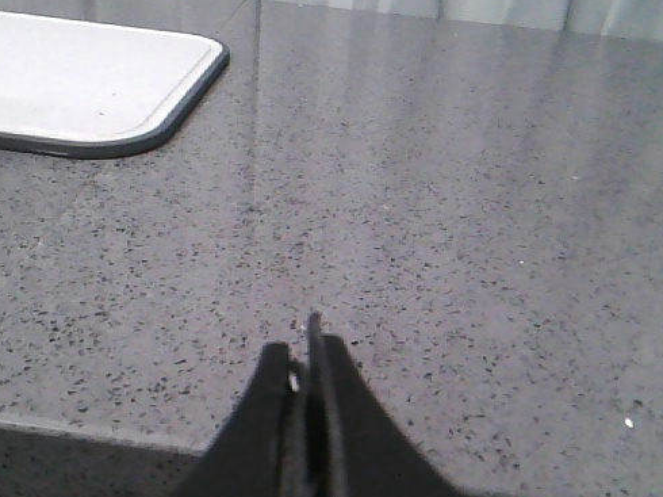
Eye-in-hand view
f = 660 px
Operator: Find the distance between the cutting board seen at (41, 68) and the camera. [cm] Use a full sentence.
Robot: In this image, the depth of the cutting board seen at (41, 68) is roughly 44.2 centimeters.
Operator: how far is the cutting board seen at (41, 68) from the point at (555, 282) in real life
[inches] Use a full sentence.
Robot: The actual distance between the point at (555, 282) and the cutting board seen at (41, 68) is close to 14.0 inches.
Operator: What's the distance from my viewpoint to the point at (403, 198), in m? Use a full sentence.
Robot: Relative to the camera, the point at (403, 198) sits at a depth of 0.346 meters.
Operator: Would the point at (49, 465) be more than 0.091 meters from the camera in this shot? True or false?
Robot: true
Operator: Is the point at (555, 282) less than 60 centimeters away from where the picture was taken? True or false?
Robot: true
